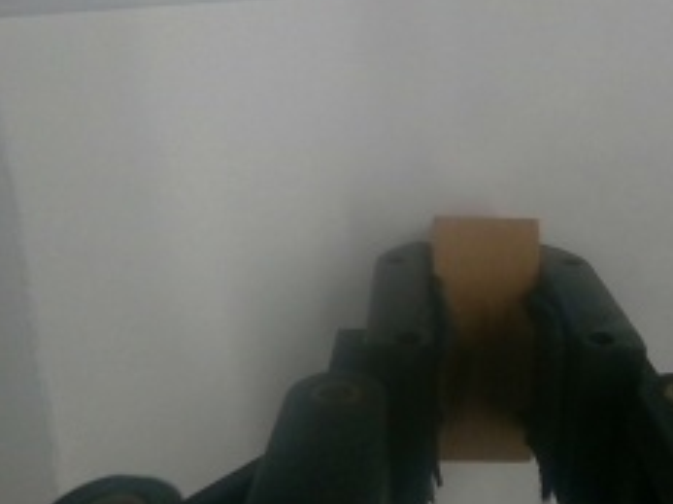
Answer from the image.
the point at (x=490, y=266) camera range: 8.7 centimetres
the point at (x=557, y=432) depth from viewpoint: 7.4 centimetres
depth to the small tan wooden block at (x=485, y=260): 8.7 centimetres
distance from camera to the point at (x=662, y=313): 11.0 centimetres
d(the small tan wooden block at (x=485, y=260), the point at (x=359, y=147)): 3.4 centimetres
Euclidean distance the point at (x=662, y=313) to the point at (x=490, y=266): 4.5 centimetres
